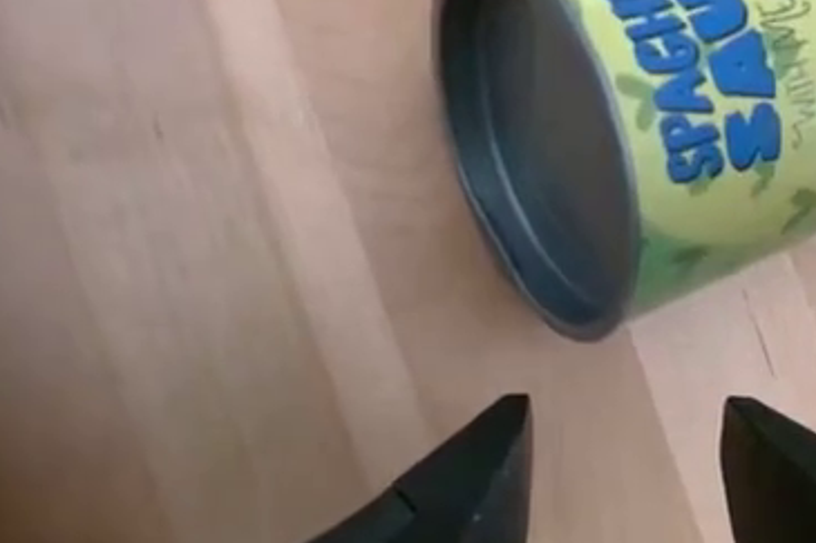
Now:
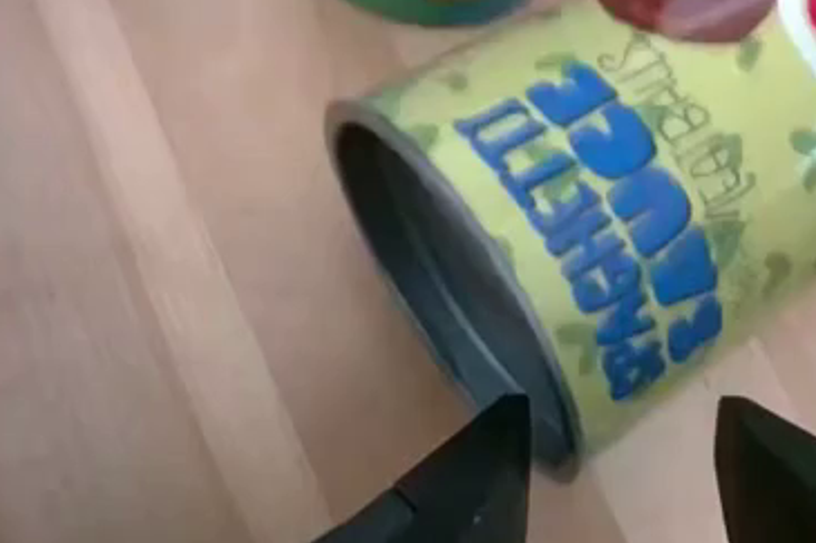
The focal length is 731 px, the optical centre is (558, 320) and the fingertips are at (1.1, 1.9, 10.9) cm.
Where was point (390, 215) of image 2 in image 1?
[468, 72]
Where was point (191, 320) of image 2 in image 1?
[285, 180]
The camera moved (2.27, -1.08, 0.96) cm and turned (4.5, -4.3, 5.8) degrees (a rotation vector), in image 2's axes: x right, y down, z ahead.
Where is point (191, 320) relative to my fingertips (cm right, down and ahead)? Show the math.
Match in image 1: (285, 180)
Lens distortion: small
With the camera's turn undone = (285, 180) rotated by (-4.5, 4.3, -5.8) degrees = (339, 266)
Parallax in x = 339 - 191 = 148 px
Pixels from centre = 339 - 558 = -219 px
Depth = (focal length · move right - pixels from centre · move ahead) / parallax = (731 · 2.27 - (-219) · 0.96) / 148 = (1659.37 - (-210.24)) / 148 = 1869.61 / 148 = 12.6 cm
Right of the camera = (x - centre x) · depth / focal length = (191 - 558) · 12.6 / 731 = -6.3 cm
Down from the camera = (y - centre y) · depth / focal length = (320 - 320) · 12.6 / 731 = 0.0 cm
From the fingertips = (right, down, depth) - fingertips = (-6.3, 0.0, 12.6) - (1.1, 1.9, 10.9) = (-7.4, -1.9, 1.7) cm
If I closed now, would that point be between the fingertips? no
